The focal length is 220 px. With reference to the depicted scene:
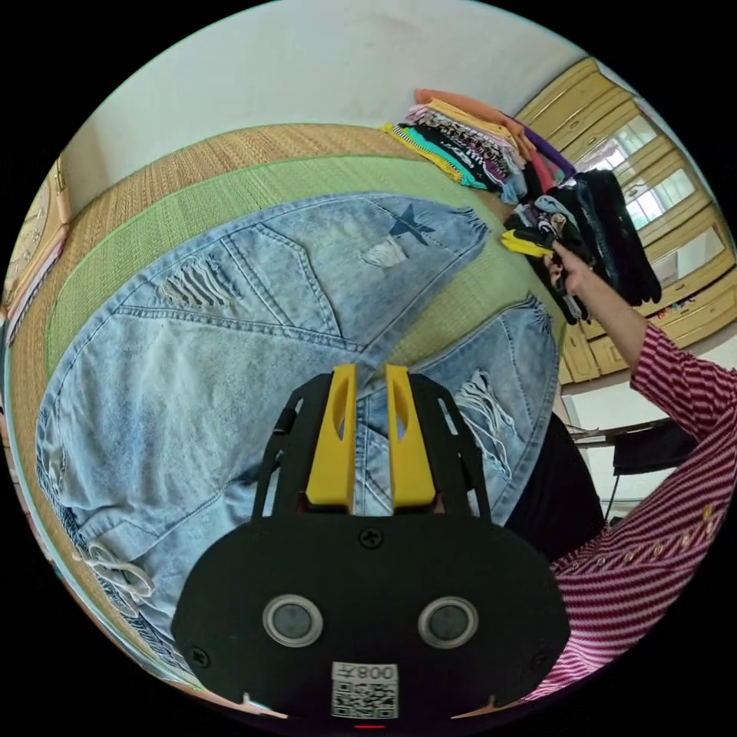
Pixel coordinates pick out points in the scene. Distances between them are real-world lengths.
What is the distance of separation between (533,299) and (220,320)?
0.60 m

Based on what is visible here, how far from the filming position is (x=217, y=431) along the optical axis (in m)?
0.16

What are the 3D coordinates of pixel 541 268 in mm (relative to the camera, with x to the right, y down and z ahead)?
(506, -318, 475)

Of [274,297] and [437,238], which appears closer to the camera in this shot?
[274,297]

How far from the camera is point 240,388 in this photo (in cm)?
17.6

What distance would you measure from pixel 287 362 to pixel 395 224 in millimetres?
293

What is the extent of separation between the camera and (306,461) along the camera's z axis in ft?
0.23

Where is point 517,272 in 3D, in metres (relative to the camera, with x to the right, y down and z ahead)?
(0.364, -0.256, 0.432)

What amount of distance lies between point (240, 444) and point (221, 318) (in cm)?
12.7

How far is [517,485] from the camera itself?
0.25 m

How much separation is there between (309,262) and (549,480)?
0.49 metres

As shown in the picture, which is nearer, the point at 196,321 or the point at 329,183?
the point at 196,321

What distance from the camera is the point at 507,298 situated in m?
0.37

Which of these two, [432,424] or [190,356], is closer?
[432,424]

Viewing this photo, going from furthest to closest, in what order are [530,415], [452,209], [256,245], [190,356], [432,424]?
[452,209] > [530,415] > [256,245] > [190,356] > [432,424]

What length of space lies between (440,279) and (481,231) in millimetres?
276

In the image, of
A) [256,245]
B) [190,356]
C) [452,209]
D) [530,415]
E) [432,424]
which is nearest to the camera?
[432,424]

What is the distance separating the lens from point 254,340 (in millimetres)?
191

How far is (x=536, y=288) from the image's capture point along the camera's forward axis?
458mm

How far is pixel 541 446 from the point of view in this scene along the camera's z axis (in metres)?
0.28

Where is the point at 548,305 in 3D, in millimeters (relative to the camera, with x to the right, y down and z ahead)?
(494, -193, 463)

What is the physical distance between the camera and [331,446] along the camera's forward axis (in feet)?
0.25

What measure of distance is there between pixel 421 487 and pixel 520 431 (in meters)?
0.31
